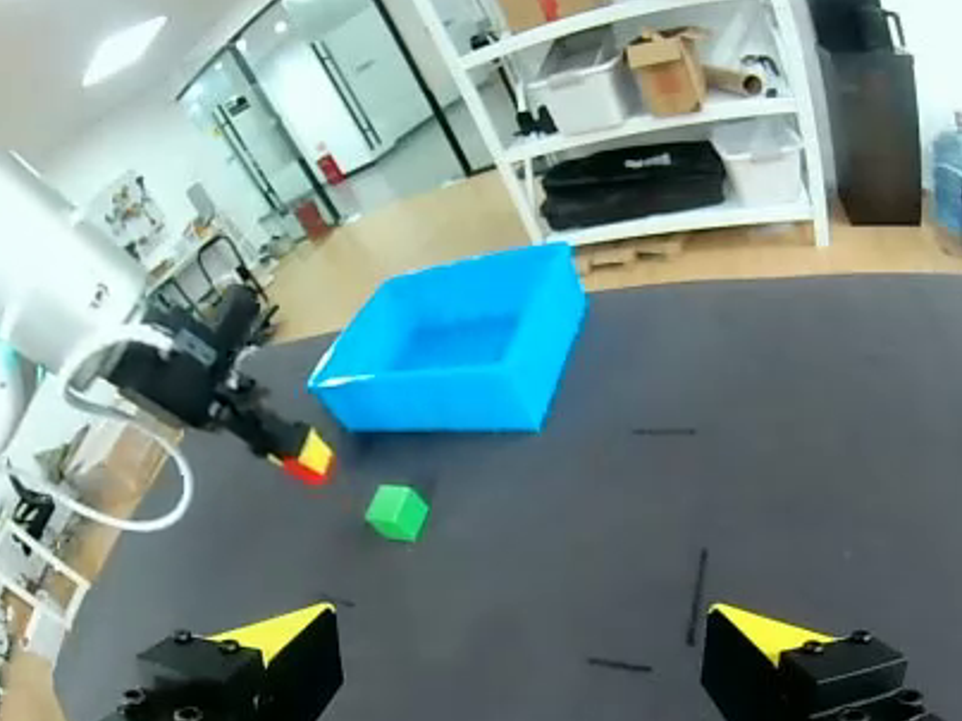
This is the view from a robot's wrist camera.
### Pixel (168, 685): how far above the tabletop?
8.7 in

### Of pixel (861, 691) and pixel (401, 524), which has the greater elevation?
pixel (861, 691)

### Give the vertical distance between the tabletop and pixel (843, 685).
7.1 in

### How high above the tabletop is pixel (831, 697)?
7.1 in

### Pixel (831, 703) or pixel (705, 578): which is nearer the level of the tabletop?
pixel (705, 578)

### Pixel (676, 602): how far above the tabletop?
0.0 in

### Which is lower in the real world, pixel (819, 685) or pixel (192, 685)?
pixel (819, 685)

